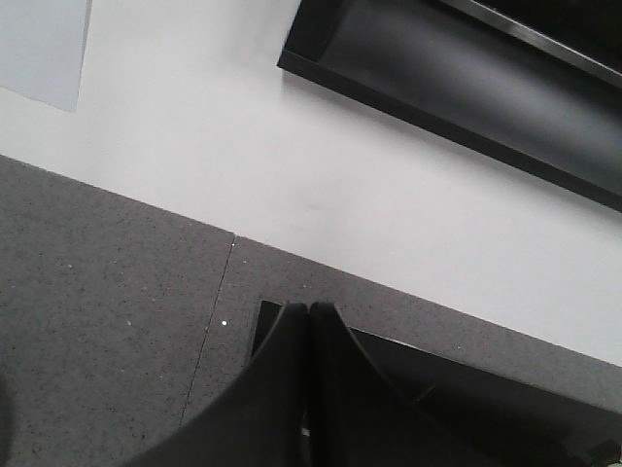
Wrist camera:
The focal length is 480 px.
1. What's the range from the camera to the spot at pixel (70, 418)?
18.7 in.
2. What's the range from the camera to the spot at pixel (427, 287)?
30.0 in.
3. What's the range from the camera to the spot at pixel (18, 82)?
22.3 in.
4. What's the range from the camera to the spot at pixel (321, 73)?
18.8 in.
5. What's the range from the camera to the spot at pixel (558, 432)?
26.7 in.
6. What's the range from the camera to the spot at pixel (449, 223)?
26.3 in.
